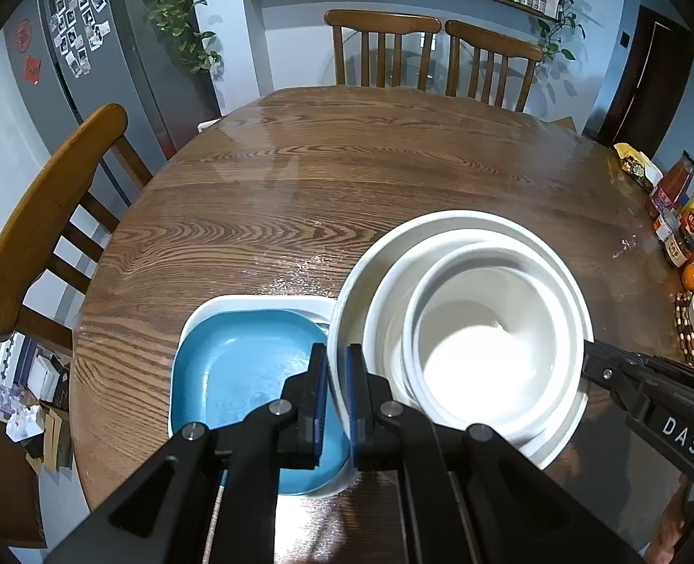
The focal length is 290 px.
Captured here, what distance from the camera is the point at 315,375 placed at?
9.0 centimetres

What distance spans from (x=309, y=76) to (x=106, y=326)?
1.303 m

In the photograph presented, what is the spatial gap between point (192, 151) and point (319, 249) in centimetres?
29.3

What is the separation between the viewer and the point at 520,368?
11.6 centimetres

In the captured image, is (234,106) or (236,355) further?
(234,106)

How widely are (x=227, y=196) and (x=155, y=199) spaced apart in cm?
11.8

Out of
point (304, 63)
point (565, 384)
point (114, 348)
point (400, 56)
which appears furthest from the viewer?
point (304, 63)

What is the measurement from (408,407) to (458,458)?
0.070 ft

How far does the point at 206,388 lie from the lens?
17.7 centimetres

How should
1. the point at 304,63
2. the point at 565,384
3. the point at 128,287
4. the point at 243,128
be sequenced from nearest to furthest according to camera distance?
the point at 565,384
the point at 128,287
the point at 243,128
the point at 304,63

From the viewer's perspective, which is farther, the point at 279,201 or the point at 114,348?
the point at 279,201

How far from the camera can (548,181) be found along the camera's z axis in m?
0.319

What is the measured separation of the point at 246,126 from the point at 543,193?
0.452 meters

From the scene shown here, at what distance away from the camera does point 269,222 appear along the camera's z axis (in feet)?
0.898

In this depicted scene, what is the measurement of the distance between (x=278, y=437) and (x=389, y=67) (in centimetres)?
118.9

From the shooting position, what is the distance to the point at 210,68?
86.1 cm

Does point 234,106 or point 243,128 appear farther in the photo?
point 234,106

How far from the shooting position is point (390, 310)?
0.111 metres

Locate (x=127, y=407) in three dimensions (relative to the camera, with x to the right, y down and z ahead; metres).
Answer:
(-0.191, 0.110, 0.175)

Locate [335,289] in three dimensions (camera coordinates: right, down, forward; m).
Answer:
(-0.010, 0.006, 0.234)

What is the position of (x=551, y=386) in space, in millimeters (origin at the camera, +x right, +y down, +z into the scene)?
(86, 44, 92)

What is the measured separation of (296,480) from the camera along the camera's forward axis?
0.141 metres

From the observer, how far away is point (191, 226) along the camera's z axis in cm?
27.6
